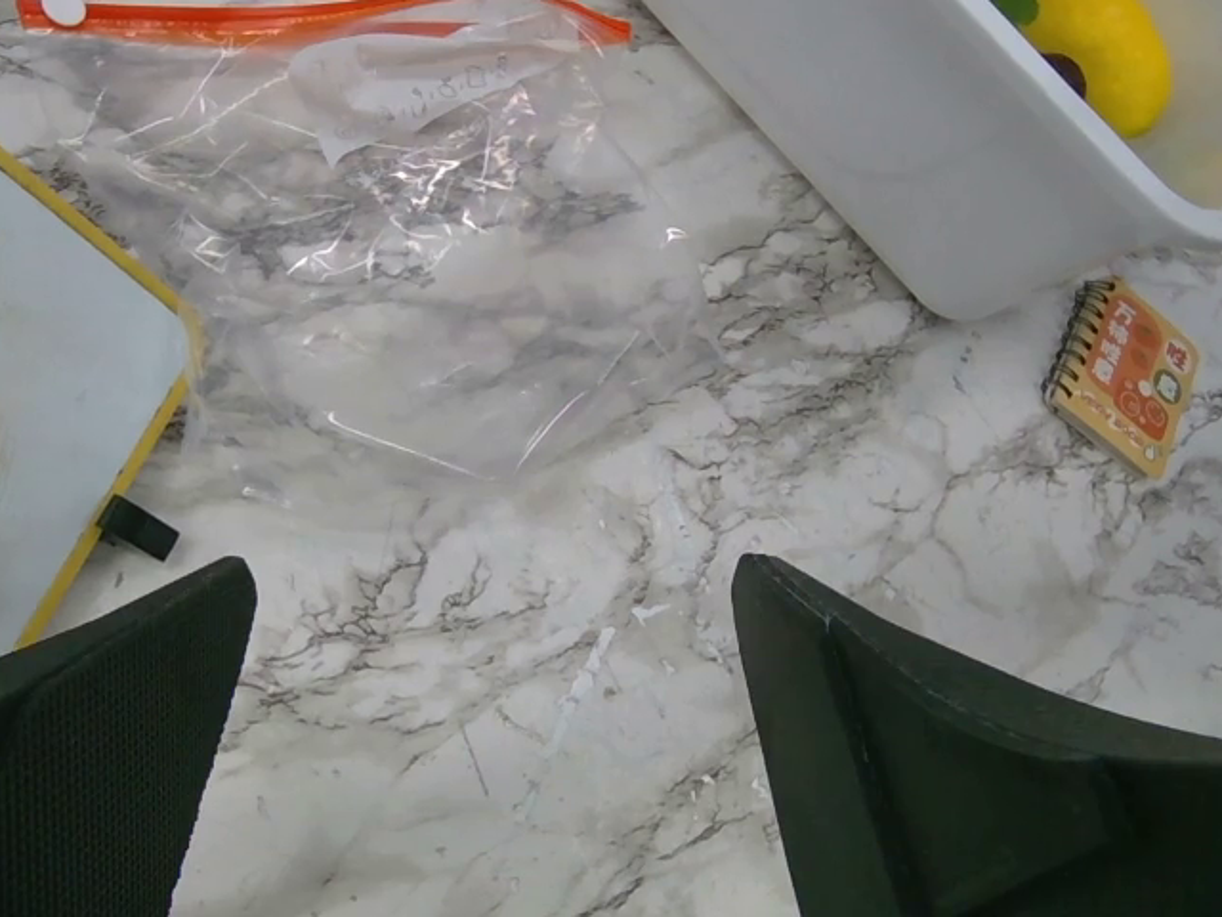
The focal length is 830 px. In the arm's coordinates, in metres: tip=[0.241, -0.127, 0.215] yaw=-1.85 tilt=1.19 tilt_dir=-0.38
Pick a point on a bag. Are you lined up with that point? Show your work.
Bag: pixel (348, 161)
Spot straight below the gripper: (387, 660)
Gap right in the image ≈ -0.030 m
Gap up in the image ≈ 0.231 m
Image right, in the arm's axes = (cos(yaw), sin(yaw)) = (cos(-1.85), sin(-1.85)) = (-0.276, -0.961)
Image up, in the arm's axes = (-sin(yaw), cos(yaw)) = (0.961, -0.276)
Move = gap right × image right + gap up × image up = -0.030 × (-0.276, -0.961) + 0.231 × (0.961, -0.276) = (0.230, -0.035) m
Goal = tip + move = (0.241, -0.127) + (0.230, -0.035) = (0.471, -0.162) m
Distance to move = √(0.230² + (-0.035)²) = 0.233 m
Lined up (within 0.02 m)? 0.233 ≥ 0.02, so no
